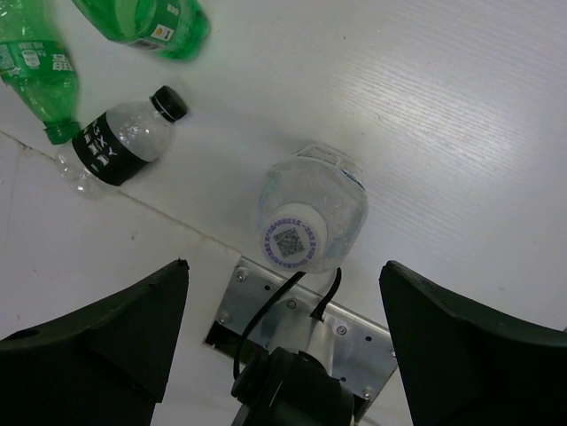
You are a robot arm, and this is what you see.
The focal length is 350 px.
Suppose the white-capped bottle at (x=312, y=209) and the black-labelled bottle at (x=128, y=137) swapped spots. In the image, which side of the white-capped bottle at (x=312, y=209) would the black-labelled bottle at (x=128, y=137) then be on: right or left?
1. right 2. left
1
Reading the image from its top edge downward, does the green bottle at (x=172, y=28) come before the coded white cap at (x=294, y=234)?
1. no 2. yes
2
If the arm slides the black-labelled bottle at (x=128, y=137) to the left in the image, does that move it toward or away from the coded white cap at (x=294, y=234)?
1. away from 2. toward
1
Would nudging the green bottle at (x=172, y=28) a little to the left in the camera's view make the gap between the green bottle at (x=172, y=28) and the gripper larger or smaller?
1. larger 2. smaller
1
If a laser dot intended for the white-capped bottle at (x=312, y=209) fell on the green bottle at (x=172, y=28), would the dot be off to the right or left of where it should be?
1. left 2. right
1
Under the rule 'ignore the green bottle at (x=172, y=28) unless it is the nearer of it and the coded white cap at (x=294, y=234) to the lens', is the green bottle at (x=172, y=28) ignored?
1. no 2. yes
2
